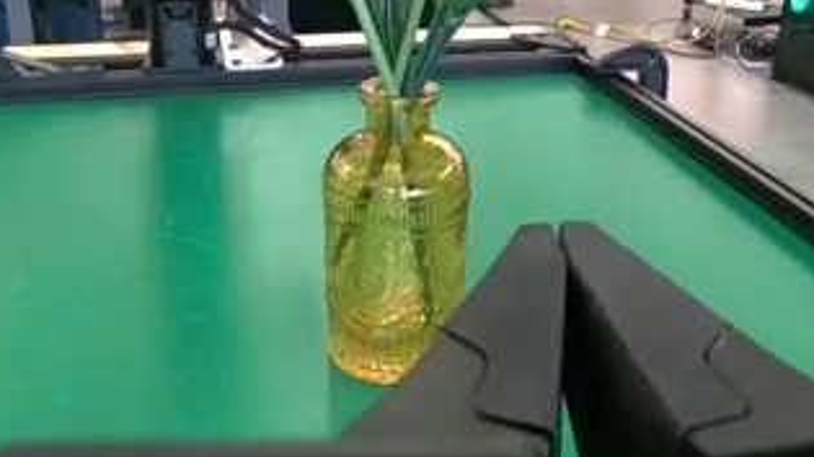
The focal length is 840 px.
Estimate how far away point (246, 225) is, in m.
0.478
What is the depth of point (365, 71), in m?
0.739
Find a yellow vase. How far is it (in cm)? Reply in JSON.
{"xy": [394, 179], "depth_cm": 34.0}
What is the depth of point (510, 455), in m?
0.034
